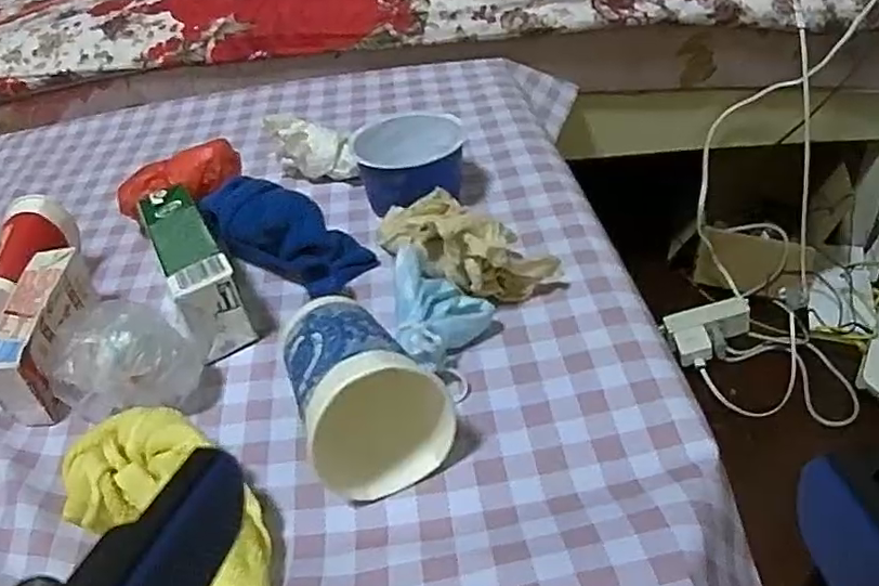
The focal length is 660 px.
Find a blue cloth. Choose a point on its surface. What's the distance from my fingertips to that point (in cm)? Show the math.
Where the fingertips would meet: at (514, 436), depth ~ 13.1 cm
Blue cloth: at (272, 228), depth ~ 41.0 cm
Ahead = object depth - fingertip depth = 41.0 - 13.1 = 27.9 cm
Right of the fingertips ~ -15.8 cm
Down from the fingertips ~ -5.8 cm
Straight-line distance = sqrt(ahead**2 + right**2 + down**2) = sqrt(27.9**2 + (-15.8)**2 + (-5.8)**2) = 32.6 cm
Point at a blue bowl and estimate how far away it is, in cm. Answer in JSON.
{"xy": [404, 174], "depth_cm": 43.6}
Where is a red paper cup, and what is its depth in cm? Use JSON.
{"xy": [37, 223], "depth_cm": 37.5}
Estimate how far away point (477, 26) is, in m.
0.719
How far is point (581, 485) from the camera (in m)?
0.298
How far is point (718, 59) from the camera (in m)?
0.823
